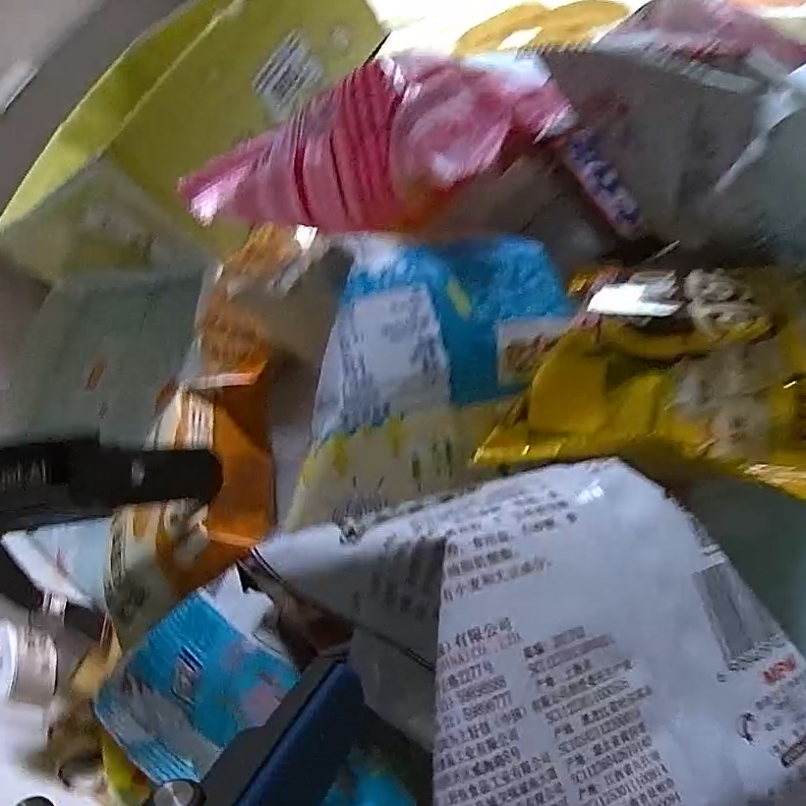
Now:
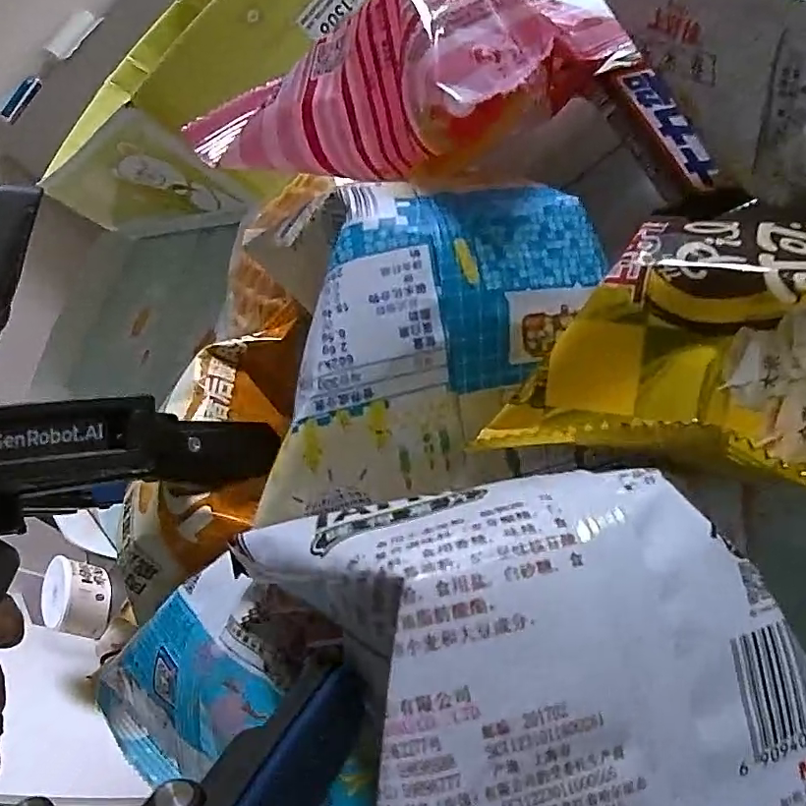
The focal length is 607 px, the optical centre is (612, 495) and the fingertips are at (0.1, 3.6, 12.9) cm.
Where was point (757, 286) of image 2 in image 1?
[689, 328]
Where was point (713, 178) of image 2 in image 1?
[640, 226]
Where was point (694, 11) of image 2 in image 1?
[624, 92]
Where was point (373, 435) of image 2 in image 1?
[390, 445]
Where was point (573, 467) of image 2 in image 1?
[553, 463]
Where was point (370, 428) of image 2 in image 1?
[388, 438]
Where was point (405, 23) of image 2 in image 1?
[390, 99]
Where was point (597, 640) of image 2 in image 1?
[597, 578]
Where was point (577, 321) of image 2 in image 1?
[552, 357]
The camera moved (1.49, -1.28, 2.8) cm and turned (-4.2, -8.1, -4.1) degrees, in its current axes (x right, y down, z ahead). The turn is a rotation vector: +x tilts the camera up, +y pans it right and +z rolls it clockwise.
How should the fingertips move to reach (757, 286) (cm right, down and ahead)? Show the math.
Match in image 1: (689, 328)
Lens distortion: too large to triangulate
Estimated depth: about 11.1 cm
Right of the camera: about 2.8 cm
Down from the camera: about -4.1 cm
From the fingertips = (right, down, depth) - fingertips = (2.8, -4.1, 11.1) - (0.1, 3.6, 12.9) = (2.7, -7.7, -1.8) cm
Is that point where the fingertips would close? no
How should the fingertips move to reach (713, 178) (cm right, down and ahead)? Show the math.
Match in image 1: (640, 226)
Lens distortion: too large to triangulate
Estimated depth: about 16.3 cm
Right of the camera: about 3.0 cm
Down from the camera: about -9.6 cm
From the fingertips = (right, down, depth) - fingertips = (3.0, -9.6, 16.3) - (0.1, 3.6, 12.9) = (2.9, -13.2, 3.4) cm
Is that point where the fingertips would close? no
